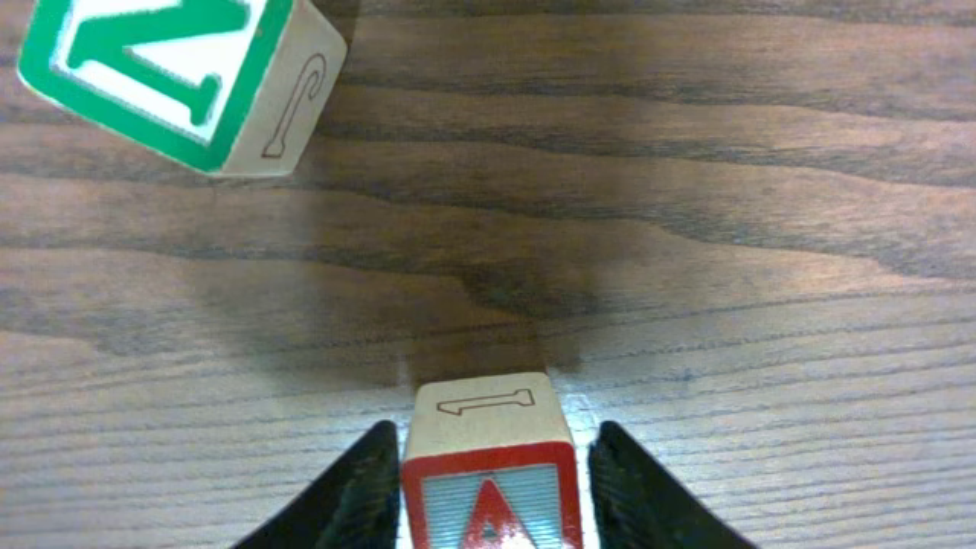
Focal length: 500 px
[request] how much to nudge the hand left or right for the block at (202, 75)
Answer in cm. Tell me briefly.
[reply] Roughly 3.9 cm left.
